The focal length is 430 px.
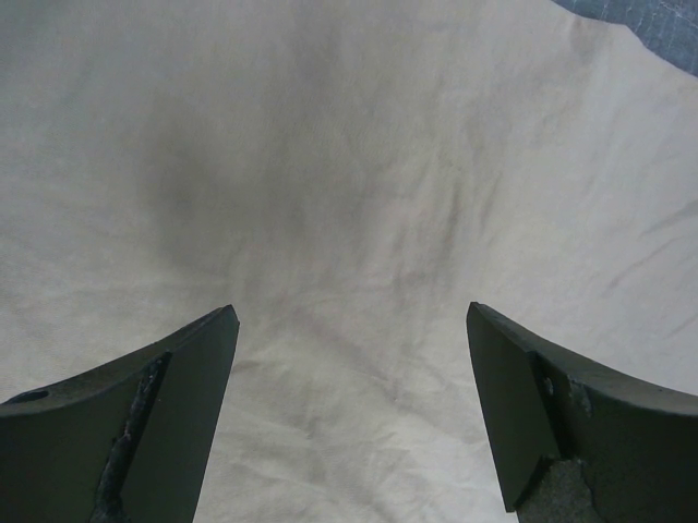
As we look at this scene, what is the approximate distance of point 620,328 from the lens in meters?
0.266

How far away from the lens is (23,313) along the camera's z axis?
0.535 feet

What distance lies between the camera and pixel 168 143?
0.545ft

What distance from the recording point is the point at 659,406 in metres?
0.063

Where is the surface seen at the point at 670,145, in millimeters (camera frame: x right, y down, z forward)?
(183, -68, 246)

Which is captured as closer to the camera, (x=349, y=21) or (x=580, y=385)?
(x=580, y=385)

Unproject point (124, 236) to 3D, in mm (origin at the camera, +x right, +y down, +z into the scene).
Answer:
(-91, -10, 169)

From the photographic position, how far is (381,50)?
184mm

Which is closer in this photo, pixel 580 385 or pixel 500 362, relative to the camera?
pixel 580 385

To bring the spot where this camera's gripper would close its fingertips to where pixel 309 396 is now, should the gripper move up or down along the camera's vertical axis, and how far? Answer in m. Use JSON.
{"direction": "down", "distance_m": 0.046}

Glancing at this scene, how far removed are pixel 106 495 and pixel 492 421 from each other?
97 mm

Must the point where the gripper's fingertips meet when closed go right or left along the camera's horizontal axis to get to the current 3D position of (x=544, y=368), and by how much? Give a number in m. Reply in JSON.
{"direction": "right", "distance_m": 0.042}

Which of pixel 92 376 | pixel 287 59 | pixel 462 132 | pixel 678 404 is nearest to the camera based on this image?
pixel 678 404

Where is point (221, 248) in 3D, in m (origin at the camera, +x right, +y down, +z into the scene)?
(-0.056, -0.006, 0.181)

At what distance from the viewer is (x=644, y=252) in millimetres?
258

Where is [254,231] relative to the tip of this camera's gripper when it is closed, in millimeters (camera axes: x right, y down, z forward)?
(-41, -32, 34)

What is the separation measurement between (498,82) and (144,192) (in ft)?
0.549

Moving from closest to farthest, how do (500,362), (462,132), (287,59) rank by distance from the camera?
(500,362), (287,59), (462,132)

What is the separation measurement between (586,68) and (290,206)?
16.8 centimetres

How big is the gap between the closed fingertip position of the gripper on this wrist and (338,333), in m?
0.059

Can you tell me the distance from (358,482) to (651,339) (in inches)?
8.29

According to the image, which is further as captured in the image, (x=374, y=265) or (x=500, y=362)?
(x=374, y=265)

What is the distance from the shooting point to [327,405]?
0.213m

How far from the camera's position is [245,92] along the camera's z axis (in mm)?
171

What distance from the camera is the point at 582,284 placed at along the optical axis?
248 millimetres

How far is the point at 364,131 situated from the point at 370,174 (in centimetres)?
1.9

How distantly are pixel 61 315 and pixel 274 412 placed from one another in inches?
3.93
